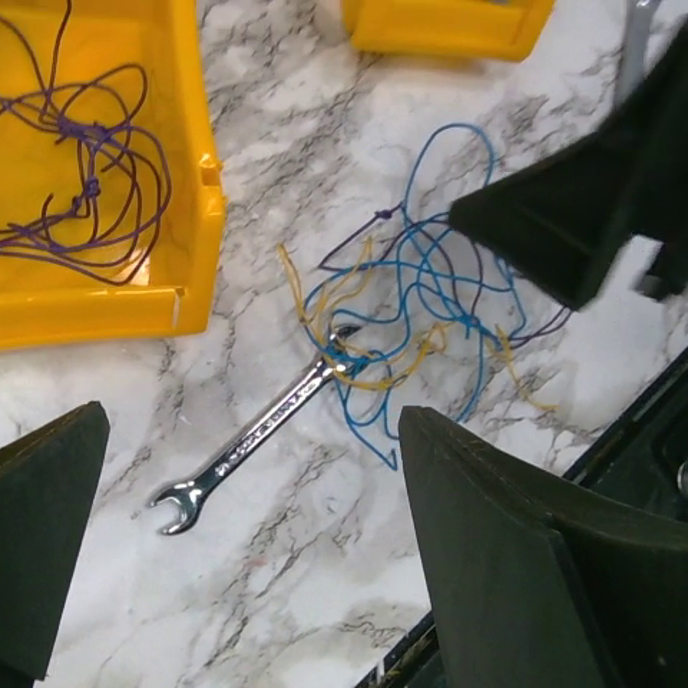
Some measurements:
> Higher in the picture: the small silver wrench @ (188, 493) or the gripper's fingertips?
The gripper's fingertips
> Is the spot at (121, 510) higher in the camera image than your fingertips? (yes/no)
No
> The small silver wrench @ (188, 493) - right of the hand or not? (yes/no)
No
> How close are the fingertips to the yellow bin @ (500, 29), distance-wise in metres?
0.304
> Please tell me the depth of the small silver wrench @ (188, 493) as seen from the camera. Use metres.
0.280
